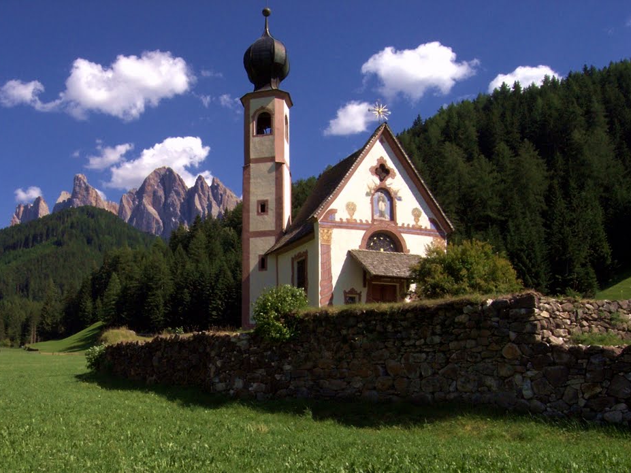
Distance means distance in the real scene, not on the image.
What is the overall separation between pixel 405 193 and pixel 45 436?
869 inches

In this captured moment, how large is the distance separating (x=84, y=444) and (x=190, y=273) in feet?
228

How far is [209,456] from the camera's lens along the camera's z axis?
910cm

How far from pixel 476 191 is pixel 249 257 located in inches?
1836

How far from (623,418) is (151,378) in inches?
557

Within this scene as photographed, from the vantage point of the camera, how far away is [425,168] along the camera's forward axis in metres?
77.1

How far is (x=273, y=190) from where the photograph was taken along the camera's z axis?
112 ft

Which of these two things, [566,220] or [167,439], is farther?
[566,220]

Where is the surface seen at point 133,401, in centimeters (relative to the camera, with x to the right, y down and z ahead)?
(-477, 434, 1566)

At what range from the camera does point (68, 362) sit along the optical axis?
36865 mm

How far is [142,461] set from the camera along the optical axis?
346 inches

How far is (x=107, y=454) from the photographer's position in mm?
9193

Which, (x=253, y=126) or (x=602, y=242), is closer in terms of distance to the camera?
(x=253, y=126)

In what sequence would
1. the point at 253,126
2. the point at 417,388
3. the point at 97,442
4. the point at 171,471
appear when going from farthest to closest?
the point at 253,126 > the point at 417,388 > the point at 97,442 > the point at 171,471

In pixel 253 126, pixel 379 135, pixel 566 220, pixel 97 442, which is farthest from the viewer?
pixel 566 220

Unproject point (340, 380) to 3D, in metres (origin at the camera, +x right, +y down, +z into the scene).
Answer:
(0.60, 3.43, 14.24)

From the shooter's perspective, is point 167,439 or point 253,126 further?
point 253,126

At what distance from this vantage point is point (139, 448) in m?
9.61

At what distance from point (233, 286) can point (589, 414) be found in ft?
191

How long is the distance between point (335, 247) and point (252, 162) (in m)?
9.58

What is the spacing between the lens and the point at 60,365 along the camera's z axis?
33.1 meters

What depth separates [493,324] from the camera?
12.2 m

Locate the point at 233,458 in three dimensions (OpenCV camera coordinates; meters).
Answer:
(-1.23, 3.31, 8.93)
